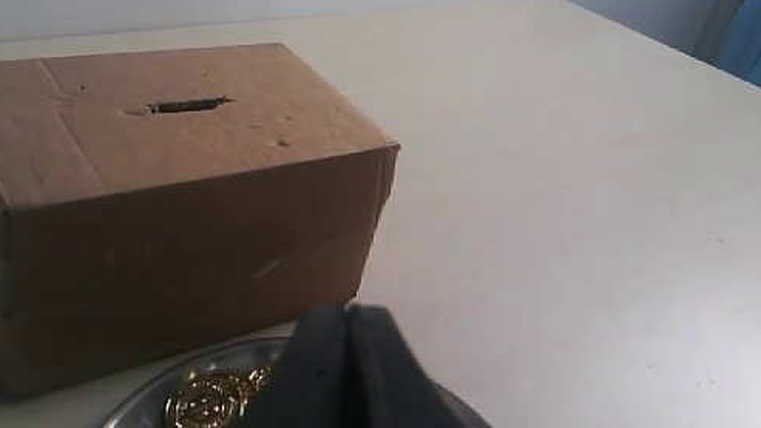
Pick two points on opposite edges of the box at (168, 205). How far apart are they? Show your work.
Physical size ≈ 16.4 cm
Edges: (159, 52), (178, 352)
Apparent size = √((178 − 159)² + (352 − 52)²) = 301 px
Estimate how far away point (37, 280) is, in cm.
31.0
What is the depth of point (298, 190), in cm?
36.7
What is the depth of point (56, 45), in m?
0.665
